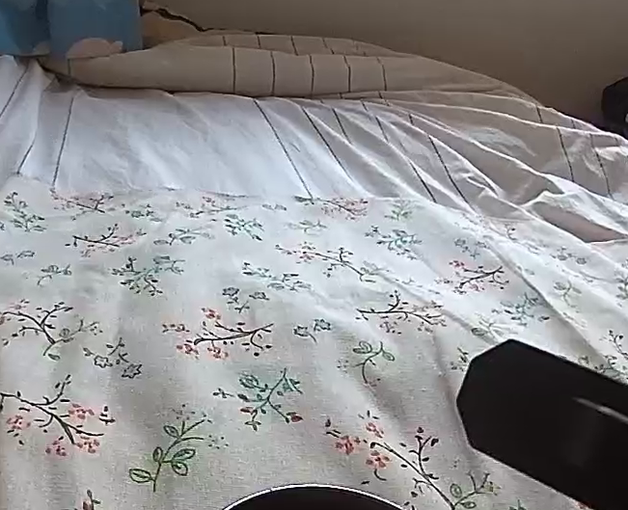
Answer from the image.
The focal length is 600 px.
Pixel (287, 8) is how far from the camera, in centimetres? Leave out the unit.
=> 97.9
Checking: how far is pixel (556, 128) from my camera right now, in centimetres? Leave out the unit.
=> 79.5
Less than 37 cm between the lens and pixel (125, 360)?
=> yes
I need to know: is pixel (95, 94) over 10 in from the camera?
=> yes
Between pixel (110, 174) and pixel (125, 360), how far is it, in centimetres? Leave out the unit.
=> 31.3
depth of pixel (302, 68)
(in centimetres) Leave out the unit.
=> 83.6
